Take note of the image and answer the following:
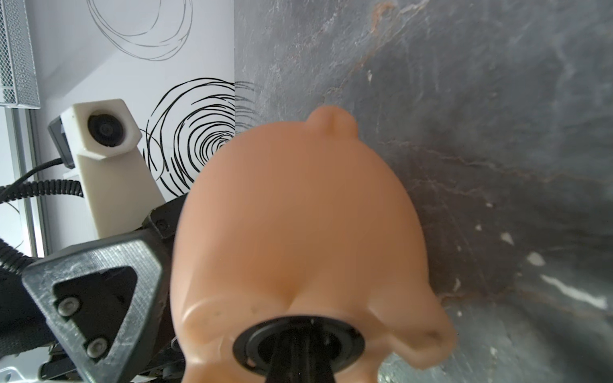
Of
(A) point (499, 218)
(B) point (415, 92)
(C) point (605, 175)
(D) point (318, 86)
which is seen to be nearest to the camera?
(C) point (605, 175)

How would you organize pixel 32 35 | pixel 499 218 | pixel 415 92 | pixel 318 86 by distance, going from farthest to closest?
pixel 32 35
pixel 318 86
pixel 415 92
pixel 499 218

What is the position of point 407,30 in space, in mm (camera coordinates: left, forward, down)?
(-47, 126, -70)

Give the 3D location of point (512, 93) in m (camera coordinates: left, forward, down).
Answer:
(-0.065, 0.087, -0.029)

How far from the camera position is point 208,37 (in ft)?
1.92

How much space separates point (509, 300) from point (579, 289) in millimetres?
19

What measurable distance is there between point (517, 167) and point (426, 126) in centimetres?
4.0

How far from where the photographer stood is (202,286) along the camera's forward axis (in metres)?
0.07

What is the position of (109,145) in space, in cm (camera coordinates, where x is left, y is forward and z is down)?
(12.4, 16.5, -2.7)

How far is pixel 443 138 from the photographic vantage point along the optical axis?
0.11m

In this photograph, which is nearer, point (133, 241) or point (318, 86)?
point (133, 241)

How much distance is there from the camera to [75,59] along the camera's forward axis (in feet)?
1.66

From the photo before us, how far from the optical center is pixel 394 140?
137mm

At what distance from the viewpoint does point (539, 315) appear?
8.3cm

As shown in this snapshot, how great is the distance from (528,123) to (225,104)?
623 millimetres

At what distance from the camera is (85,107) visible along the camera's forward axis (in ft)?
0.51

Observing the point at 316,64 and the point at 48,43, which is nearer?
the point at 316,64

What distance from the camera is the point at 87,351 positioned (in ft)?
0.38

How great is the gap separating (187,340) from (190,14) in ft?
2.18

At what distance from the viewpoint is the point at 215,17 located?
583 millimetres

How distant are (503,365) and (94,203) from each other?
0.702 feet

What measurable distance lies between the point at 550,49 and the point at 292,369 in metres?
0.11

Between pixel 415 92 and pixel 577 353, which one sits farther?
pixel 415 92
